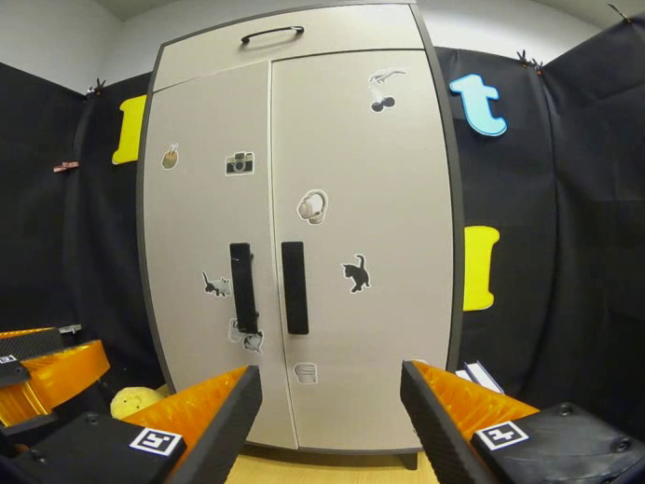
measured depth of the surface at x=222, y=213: 17.4 in
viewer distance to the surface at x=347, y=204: 16.1 in
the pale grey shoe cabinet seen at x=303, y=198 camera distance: 16.4 in
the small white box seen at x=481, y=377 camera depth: 21.1 in
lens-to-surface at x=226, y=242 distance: 17.5 in
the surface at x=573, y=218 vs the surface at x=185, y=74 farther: the surface at x=573, y=218
